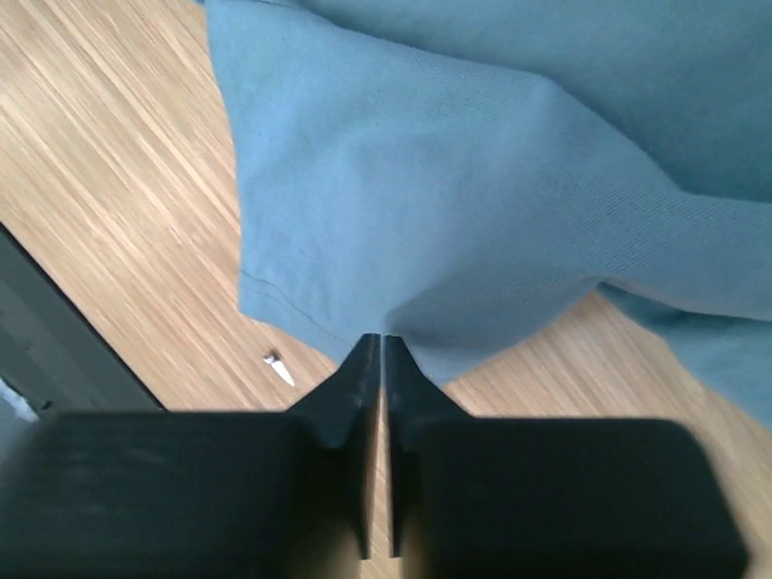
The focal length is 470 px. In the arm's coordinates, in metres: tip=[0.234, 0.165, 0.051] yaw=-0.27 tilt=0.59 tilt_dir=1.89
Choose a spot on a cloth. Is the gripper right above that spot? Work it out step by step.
Cloth: pixel (456, 165)
Going straight down, the gripper lands at: (393, 328)
Error right in the picture ≈ 0.020 m
Error up in the picture ≈ 0.056 m
Picture right, in the arm's axes = (cos(yaw), sin(yaw)) = (cos(-0.27), sin(-0.27)) = (0.964, -0.267)
Picture up, in the arm's axes = (-sin(yaw), cos(yaw)) = (0.267, 0.964)
Move = error right × picture right + error up × picture up = 0.020 × (0.964, -0.267) + 0.056 × (0.267, 0.964) = (0.034, 0.049) m
Target = tip + move = (0.234, 0.165) + (0.034, 0.049) = (0.268, 0.214) m
Length of the move = √(0.034² + 0.049²) = 0.060 m
Lined up (within 0.02 m)? 0.060 ≥ 0.02, so no
